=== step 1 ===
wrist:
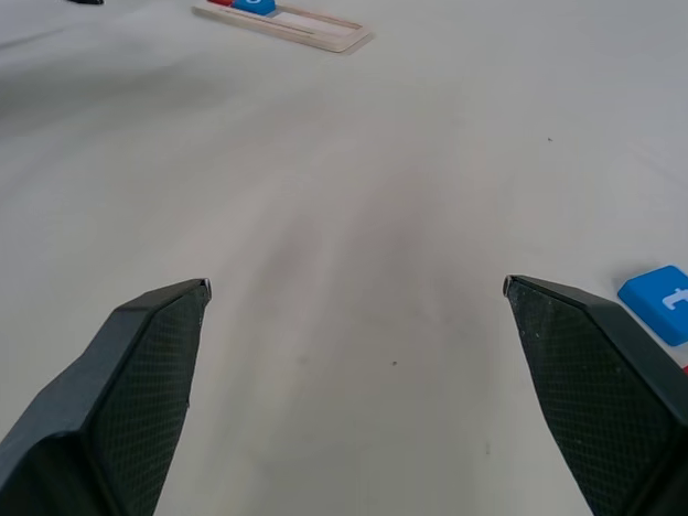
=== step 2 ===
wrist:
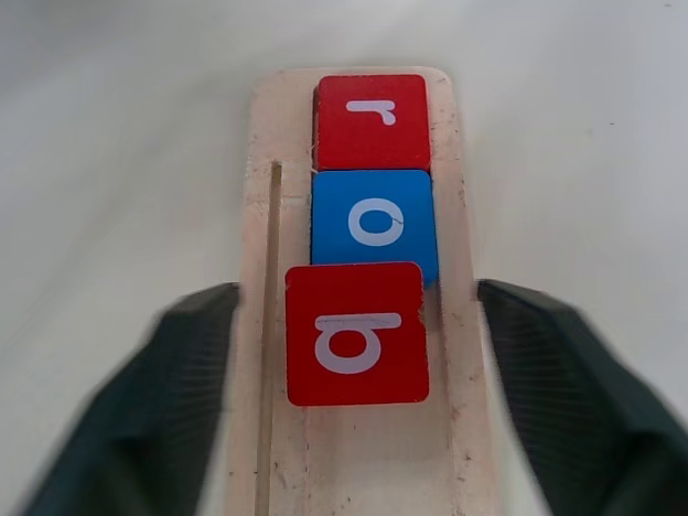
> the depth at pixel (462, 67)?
Approximately 13.9 cm
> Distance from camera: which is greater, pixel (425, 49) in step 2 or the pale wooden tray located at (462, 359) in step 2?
Pixel (425, 49) in step 2
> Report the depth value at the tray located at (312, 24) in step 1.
Approximately 39.0 cm
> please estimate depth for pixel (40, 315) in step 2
Approximately 12.0 cm
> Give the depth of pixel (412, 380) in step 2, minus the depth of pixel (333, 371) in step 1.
-6.6 cm
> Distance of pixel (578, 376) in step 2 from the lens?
Approximately 6.6 cm
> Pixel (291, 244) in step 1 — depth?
Approximately 20.1 cm
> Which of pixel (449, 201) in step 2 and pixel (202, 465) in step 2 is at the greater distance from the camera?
Pixel (449, 201) in step 2
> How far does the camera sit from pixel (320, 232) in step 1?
Approximately 20.7 cm
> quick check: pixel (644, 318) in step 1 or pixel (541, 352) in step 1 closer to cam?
Pixel (541, 352) in step 1
